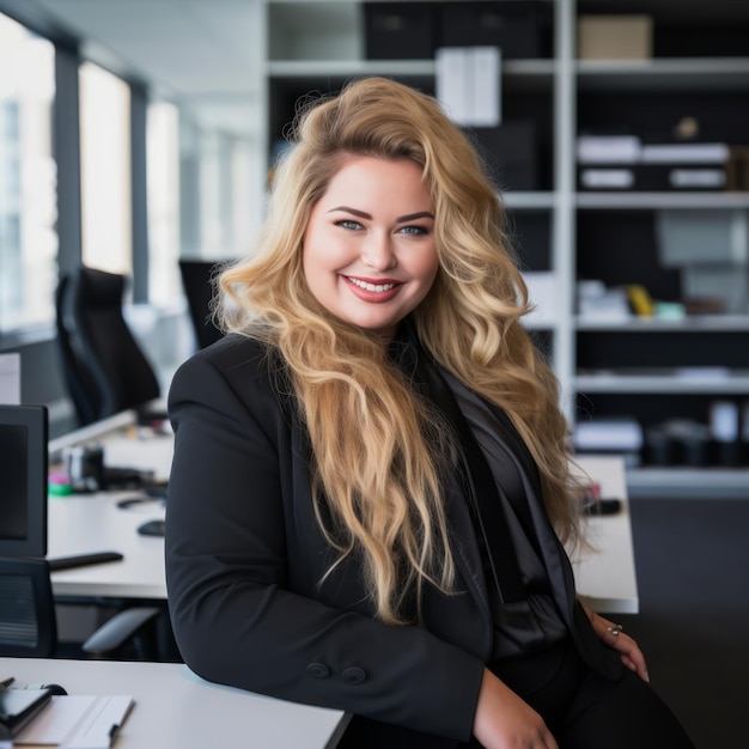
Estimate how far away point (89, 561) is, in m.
1.79
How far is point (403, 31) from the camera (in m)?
4.68
